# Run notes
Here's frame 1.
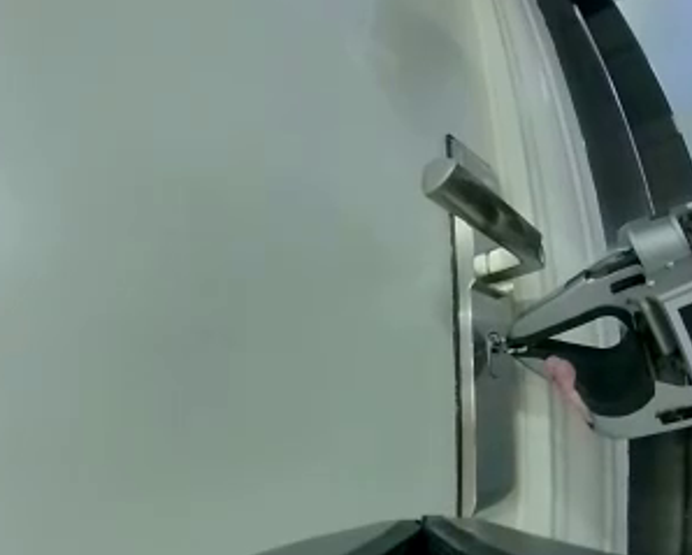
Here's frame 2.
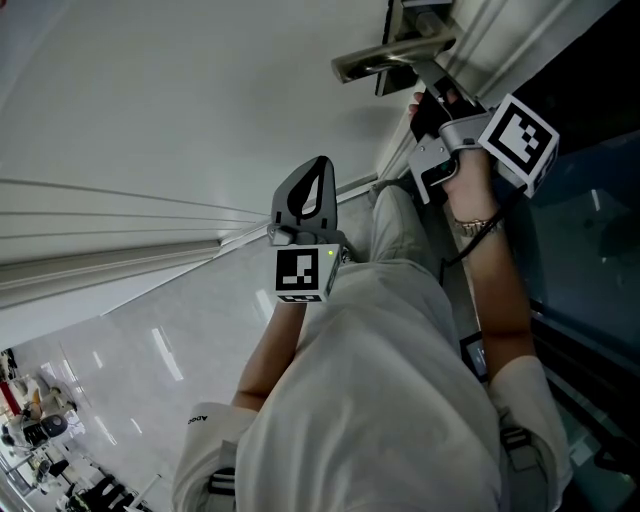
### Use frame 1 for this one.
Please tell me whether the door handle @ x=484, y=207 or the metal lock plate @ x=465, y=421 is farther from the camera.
The metal lock plate is deeper.

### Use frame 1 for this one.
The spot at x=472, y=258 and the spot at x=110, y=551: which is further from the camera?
I think the spot at x=472, y=258.

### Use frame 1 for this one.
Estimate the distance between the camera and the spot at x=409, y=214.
25.4 cm.

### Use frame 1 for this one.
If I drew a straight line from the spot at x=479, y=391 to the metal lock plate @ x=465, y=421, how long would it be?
Close to 2.6 cm.

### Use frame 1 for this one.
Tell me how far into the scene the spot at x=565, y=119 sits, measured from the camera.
Around 42.0 cm.

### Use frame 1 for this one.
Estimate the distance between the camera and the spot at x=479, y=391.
About 23.4 cm.

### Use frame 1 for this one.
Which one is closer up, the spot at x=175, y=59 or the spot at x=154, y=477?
The spot at x=154, y=477.

